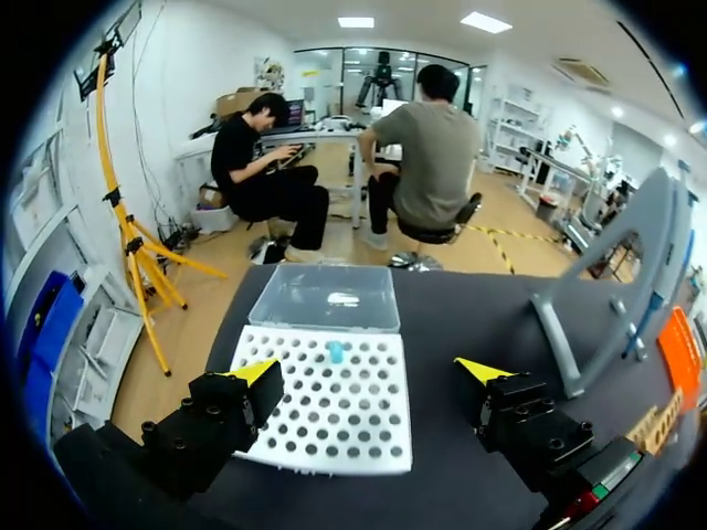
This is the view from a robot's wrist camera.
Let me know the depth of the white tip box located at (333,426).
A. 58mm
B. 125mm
B.
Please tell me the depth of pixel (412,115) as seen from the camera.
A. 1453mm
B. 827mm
B.
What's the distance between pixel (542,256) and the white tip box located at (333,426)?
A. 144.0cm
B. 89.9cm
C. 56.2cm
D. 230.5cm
D.
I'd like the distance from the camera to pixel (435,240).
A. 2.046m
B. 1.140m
B.
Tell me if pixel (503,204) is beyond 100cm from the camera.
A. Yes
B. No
A.
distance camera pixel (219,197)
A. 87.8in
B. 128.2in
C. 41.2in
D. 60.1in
D.
